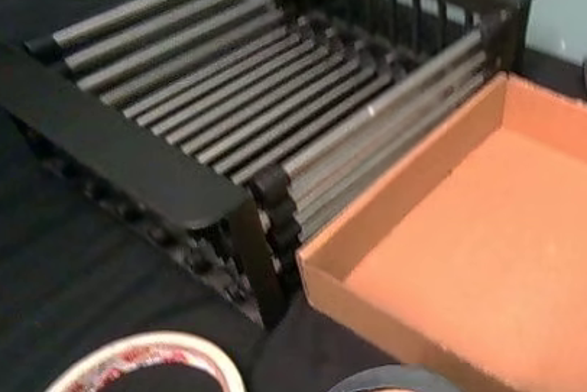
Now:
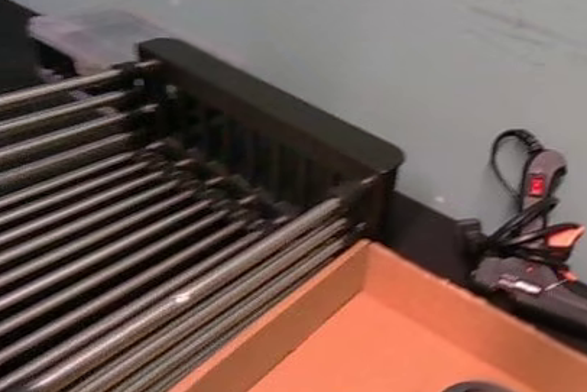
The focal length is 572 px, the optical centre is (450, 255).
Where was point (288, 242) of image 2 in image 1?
[445, 69]
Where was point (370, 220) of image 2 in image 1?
[506, 57]
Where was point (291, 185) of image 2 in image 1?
[429, 39]
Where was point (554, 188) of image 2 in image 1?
out of view
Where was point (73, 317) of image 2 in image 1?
[275, 154]
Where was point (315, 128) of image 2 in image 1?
out of view
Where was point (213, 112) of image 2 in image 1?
out of view
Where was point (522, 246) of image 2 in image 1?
out of view
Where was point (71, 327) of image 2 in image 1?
[275, 163]
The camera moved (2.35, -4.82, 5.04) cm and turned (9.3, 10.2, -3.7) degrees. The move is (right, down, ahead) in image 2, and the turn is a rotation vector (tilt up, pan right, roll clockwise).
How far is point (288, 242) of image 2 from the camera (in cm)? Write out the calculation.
Match in image 1: (445, 69)
Lens distortion: small
With the camera's turn undone = (445, 69) rotated by (-9.3, -10.2, 3.7) degrees = (353, 162)
Shift in y = 162 - 242 = -80 px
Pixels from centre = 162 - 255 = -93 px
Depth = (focal length * move down - pixels from centre * move ahead) / shift = (572 * (-4.82) - (-93) * 5.04) / (-80) = (-2757.04 - (-468.72)) / (-80) = -2288.32 / (-80) = 28.6 cm
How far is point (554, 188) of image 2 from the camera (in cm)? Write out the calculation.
Match in image 1: out of view, so can't triangulate
Depth by eye ≈ 37.8 cm
